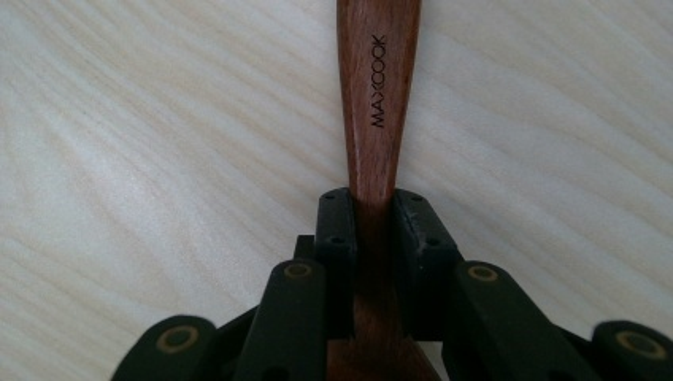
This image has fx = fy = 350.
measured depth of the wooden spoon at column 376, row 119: 8.2 cm
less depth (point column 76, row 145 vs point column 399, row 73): point column 399, row 73
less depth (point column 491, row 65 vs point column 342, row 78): point column 342, row 78
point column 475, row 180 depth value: 11.3 cm
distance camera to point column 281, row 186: 11.3 cm
